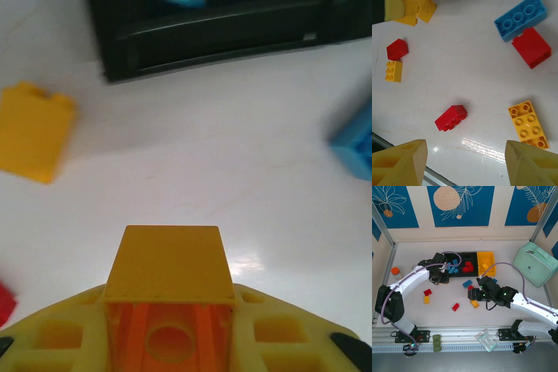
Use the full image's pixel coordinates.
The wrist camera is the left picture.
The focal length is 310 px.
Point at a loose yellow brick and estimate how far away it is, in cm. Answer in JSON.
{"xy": [30, 132], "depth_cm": 14.2}
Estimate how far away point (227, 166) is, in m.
0.193
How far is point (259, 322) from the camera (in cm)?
6.9
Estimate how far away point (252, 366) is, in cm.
5.4
